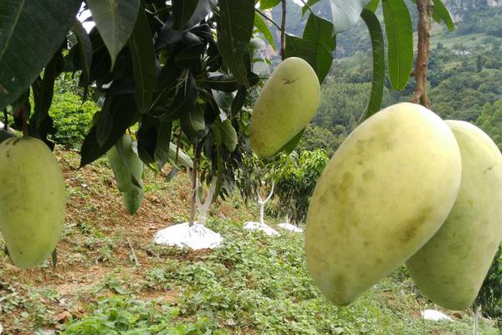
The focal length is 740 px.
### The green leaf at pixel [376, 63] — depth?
111.1 centimeters

